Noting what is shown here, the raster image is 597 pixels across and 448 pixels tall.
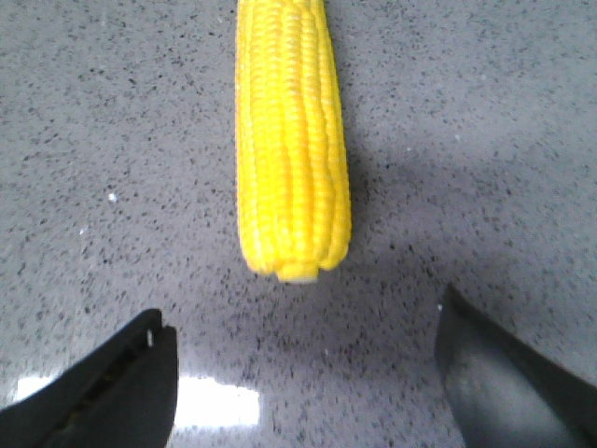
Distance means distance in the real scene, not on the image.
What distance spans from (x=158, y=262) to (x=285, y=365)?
8.1 centimetres

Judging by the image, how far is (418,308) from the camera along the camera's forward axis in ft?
0.753

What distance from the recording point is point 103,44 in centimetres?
25.1

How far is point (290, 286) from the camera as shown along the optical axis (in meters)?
0.229

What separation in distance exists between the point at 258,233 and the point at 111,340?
10.2 centimetres

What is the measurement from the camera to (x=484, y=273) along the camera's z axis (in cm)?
23.4

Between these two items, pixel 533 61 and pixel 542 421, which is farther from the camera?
pixel 533 61

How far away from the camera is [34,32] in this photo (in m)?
0.251

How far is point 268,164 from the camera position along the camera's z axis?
19.6 cm

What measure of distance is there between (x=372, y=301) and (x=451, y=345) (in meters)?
0.124

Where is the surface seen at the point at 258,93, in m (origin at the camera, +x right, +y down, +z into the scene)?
(-0.016, -0.053, 0.203)

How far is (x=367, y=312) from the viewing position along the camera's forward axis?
0.228 meters

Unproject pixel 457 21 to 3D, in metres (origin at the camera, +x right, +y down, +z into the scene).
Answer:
(0.091, -0.108, 0.261)

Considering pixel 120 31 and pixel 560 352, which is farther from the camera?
pixel 120 31

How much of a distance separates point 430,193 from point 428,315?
0.204 ft

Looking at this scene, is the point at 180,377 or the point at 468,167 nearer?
the point at 180,377

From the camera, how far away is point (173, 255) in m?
0.230

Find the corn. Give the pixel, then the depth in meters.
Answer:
(292, 141), 0.197 meters
